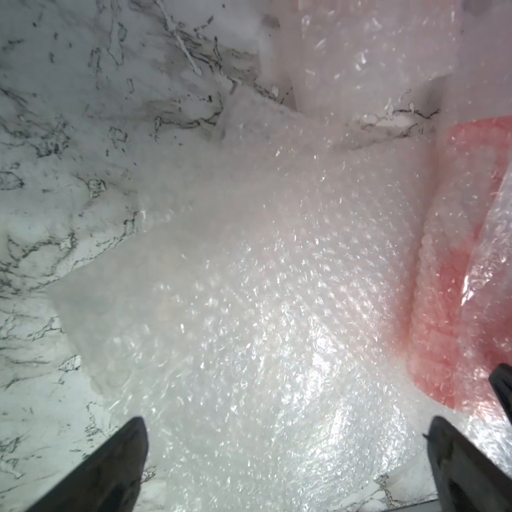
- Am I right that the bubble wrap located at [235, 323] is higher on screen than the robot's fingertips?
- Yes
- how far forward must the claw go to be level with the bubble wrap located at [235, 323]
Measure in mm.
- 97mm
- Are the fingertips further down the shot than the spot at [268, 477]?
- No
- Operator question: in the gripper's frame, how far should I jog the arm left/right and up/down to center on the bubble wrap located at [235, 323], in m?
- Left by 0.030m; down by 0.033m
